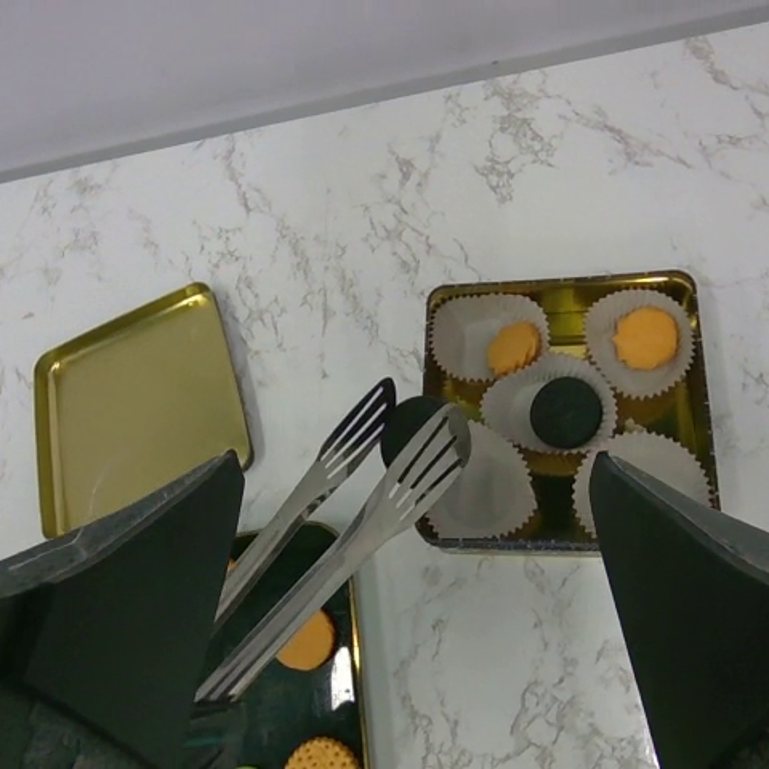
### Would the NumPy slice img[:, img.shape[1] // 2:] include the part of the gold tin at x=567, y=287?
yes

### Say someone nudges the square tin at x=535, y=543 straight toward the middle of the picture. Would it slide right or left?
left

